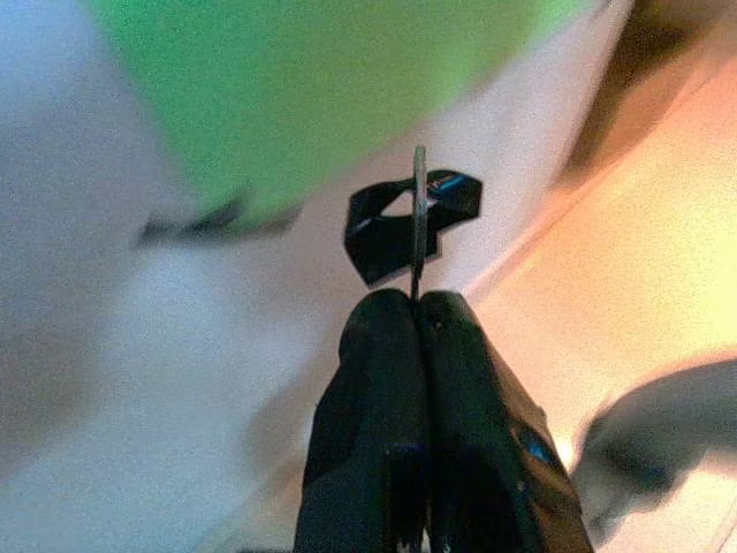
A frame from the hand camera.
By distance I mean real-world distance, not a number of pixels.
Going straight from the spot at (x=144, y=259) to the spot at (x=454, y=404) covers 27.2 centimetres.
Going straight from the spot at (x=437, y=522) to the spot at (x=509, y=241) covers 89.0 centimetres.
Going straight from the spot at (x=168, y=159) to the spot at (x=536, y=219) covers 83.3 centimetres.
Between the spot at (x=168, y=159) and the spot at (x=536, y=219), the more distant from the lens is the spot at (x=536, y=219).
